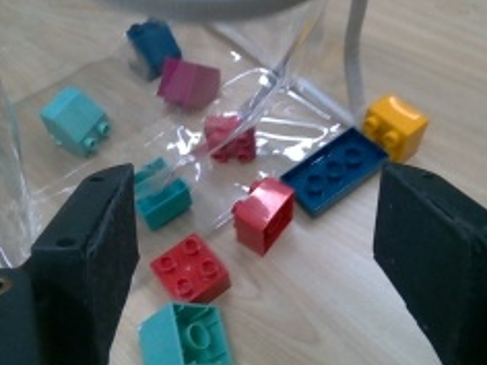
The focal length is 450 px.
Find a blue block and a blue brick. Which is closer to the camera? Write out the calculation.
Blue block: pixel (339, 168), depth ≈ 27.8 cm
Blue brick: pixel (75, 116), depth ≈ 30.7 cm
Comparison: 27.8 < 30.7
Closer: blue block
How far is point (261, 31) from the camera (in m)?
0.38
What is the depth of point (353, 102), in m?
0.29
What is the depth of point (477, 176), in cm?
27.6
